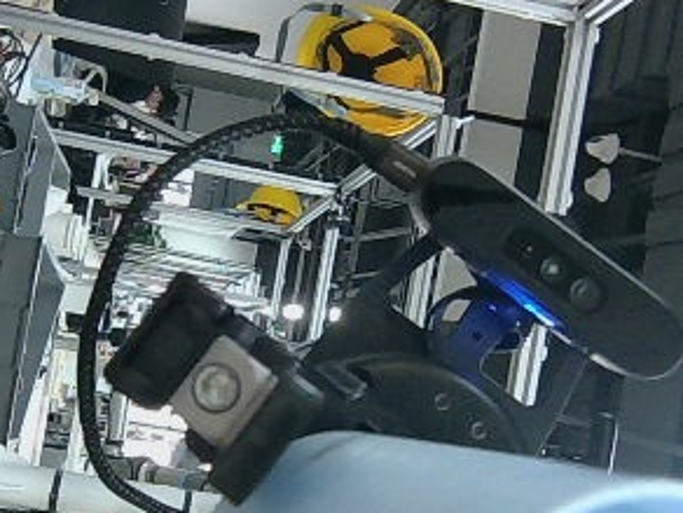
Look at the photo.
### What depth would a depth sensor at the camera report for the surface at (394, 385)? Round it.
About 11 inches.

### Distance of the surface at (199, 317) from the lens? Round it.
Around 8 inches.

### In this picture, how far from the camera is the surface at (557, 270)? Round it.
The depth is 12 inches.

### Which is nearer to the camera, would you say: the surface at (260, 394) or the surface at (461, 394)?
The surface at (260, 394).

